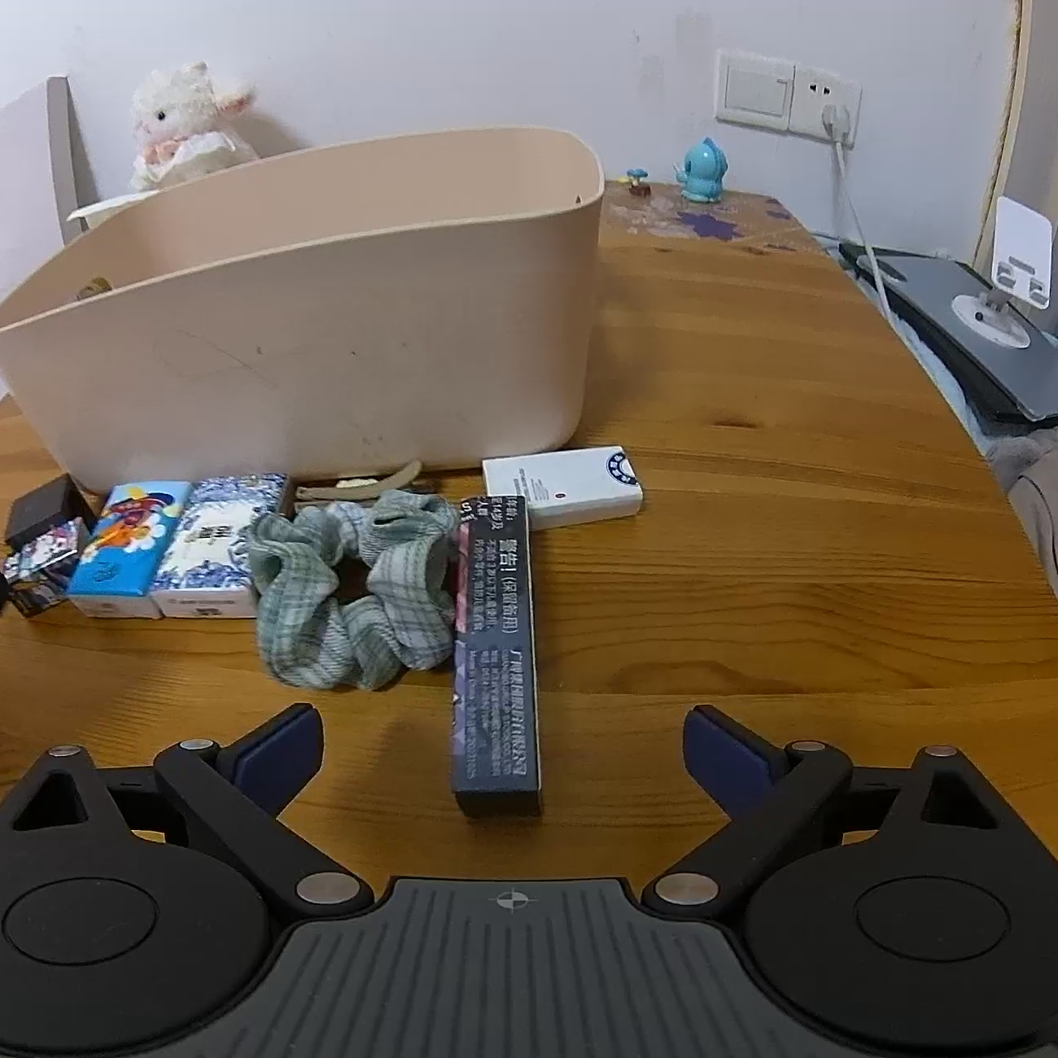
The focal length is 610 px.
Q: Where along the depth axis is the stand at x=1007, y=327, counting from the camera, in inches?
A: ~17.2 in.
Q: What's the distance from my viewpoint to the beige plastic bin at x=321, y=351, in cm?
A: ~19.5 cm.
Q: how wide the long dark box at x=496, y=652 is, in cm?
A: ~2.3 cm.
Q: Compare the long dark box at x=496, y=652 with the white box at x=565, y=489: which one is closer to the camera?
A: The long dark box.
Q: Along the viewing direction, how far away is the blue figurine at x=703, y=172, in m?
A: ~0.497 m.
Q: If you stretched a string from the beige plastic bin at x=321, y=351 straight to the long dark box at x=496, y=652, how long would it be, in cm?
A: ~11.9 cm.
